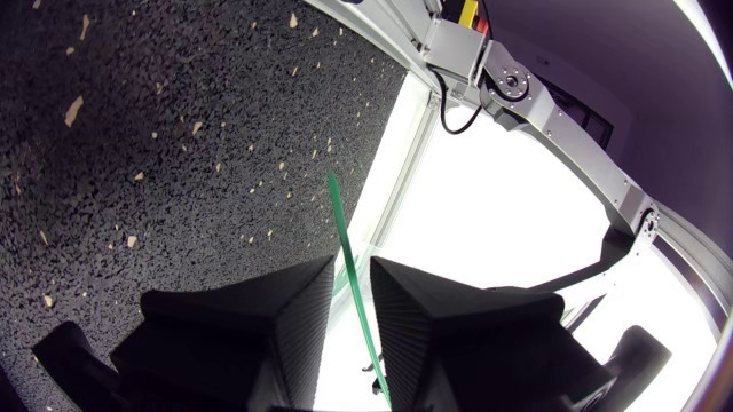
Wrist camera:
**Tell me the distance from the viewpoint to the surface at 272,77. In centimeters, please.**
11.9

**Give me the range from the camera to the surface at 186,38. In centimeters, please.**
6.6

**What is the distance between the surface at 480,275 and the surface at 272,77, measured point to point? In centimeters, please.**
81.1

**Which is farther from the spot the photo was taken from, the surface at 294,244 or the surface at 252,261?**
surface at 294,244

**How far back from the lens is the surface at 480,275? In centimeters, please.**
72.5

**Q: distance between the surface at 343,107 and the surface at 186,38? In centimeters, please.**
14.9

